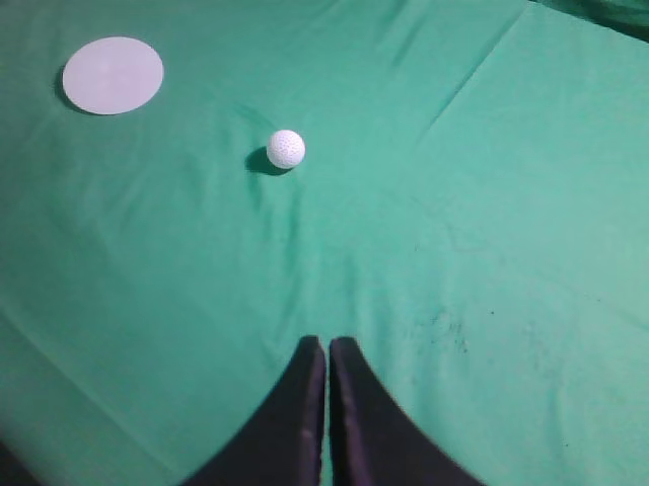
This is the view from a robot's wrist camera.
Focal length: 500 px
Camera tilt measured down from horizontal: 61°
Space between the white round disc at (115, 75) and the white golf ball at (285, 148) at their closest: 187 mm
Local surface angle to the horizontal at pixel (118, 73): 4°
